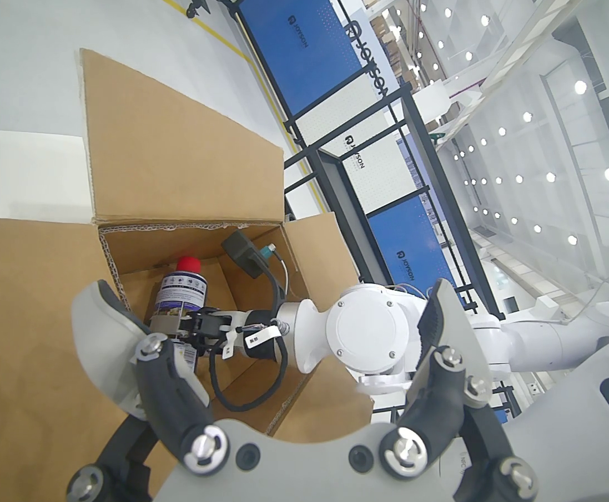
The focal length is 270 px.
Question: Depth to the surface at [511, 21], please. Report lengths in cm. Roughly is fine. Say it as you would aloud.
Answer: Three hundred fifty-eight centimetres

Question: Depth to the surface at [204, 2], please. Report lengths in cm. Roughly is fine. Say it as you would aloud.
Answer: Two hundred forty centimetres

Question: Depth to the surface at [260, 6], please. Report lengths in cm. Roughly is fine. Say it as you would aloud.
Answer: Two hundred ninety-eight centimetres

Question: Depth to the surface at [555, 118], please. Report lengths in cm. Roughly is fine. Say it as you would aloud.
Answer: Three hundred eighty-nine centimetres

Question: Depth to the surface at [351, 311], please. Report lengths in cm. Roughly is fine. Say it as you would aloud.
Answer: Twenty-four centimetres

